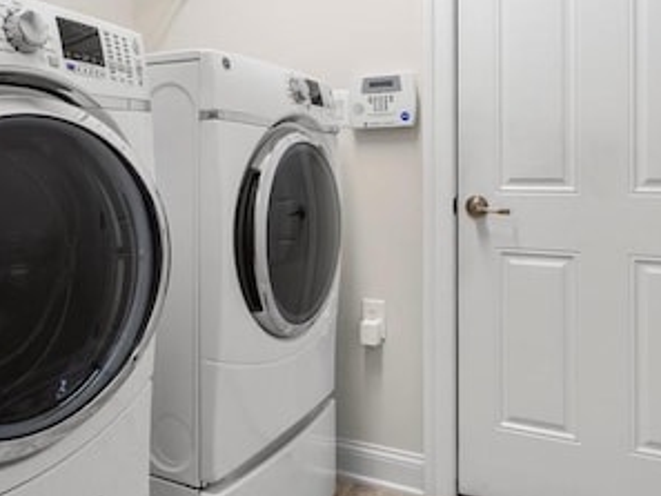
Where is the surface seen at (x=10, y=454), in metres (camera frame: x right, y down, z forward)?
(-0.45, 0.28, 0.90)

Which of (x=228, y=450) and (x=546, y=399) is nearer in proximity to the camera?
(x=228, y=450)

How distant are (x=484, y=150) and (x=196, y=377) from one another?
43.6 inches

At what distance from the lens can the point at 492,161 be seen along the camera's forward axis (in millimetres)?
2001

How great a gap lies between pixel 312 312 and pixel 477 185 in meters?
0.66

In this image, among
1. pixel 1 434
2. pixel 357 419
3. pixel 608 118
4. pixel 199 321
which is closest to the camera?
pixel 1 434

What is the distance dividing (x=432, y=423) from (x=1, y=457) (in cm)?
145

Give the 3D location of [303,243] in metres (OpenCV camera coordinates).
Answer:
(-0.07, -0.02, 1.70)

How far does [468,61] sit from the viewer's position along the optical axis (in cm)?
200

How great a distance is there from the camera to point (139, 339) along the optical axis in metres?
1.11

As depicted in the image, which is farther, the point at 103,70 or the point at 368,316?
the point at 368,316

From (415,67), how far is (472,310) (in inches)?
30.0

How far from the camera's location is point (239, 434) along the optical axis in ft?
4.86

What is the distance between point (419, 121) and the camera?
2058mm

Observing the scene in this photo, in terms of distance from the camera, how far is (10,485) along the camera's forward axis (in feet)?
3.05

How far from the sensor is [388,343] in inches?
85.2

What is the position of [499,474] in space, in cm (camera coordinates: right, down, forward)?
(48, 66, 208)

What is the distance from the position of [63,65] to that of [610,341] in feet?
5.28

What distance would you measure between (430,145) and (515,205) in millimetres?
302

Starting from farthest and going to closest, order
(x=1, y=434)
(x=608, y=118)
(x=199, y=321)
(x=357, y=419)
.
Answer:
(x=357, y=419)
(x=608, y=118)
(x=199, y=321)
(x=1, y=434)

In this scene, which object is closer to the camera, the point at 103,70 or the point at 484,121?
the point at 103,70

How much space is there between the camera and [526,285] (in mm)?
2000

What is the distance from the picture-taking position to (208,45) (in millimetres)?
2366
